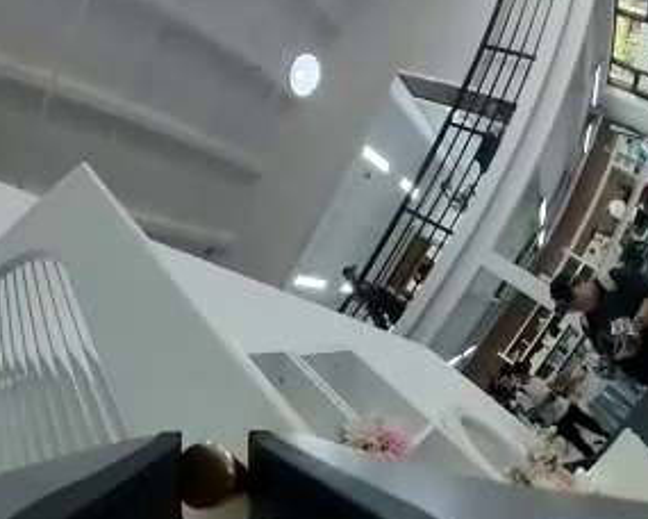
Operator: Camera-to-surface at (148, 64) range? Tell me briefly.
Robot: Close to 3.22 meters.
Operator: Estimate the distance that separates the surface at (487, 242) and the surface at (389, 265). Tell me briefly.
Robot: They're about 1.26 meters apart.
Operator: I'm checking: the small brown knob further than 0.05 meters from the camera? Yes or no? Answer 'unknown' if you can't see it.
Robot: Yes.
